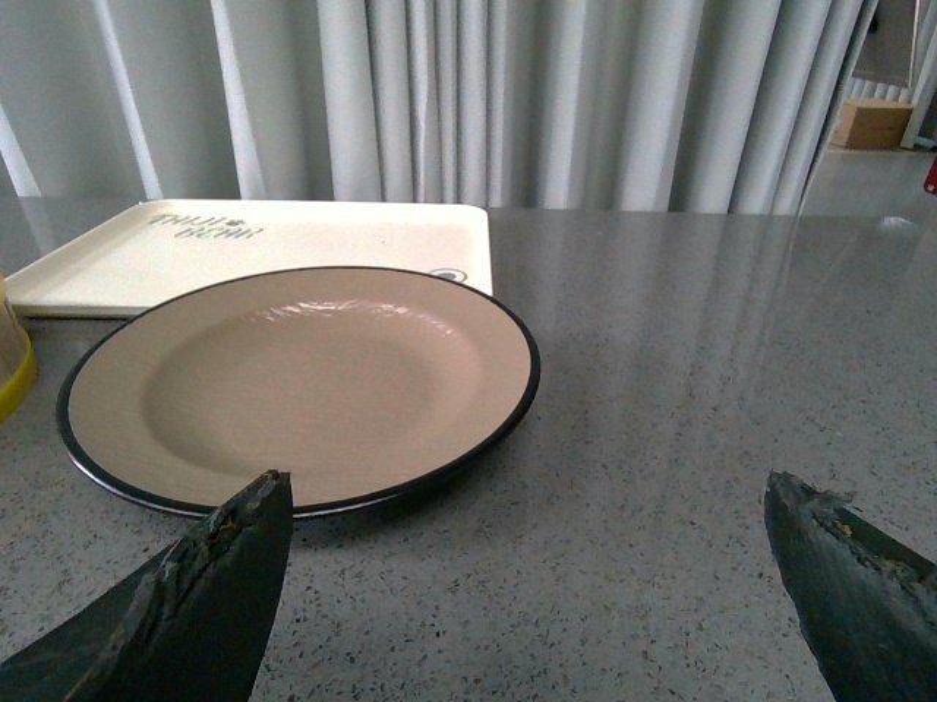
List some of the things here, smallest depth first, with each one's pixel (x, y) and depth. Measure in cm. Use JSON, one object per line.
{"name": "beige oval plate", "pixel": [366, 386], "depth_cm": 33.0}
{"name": "cream rectangular tray", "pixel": [154, 252], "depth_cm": 55.2}
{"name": "white curtain", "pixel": [699, 106], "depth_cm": 66.9}

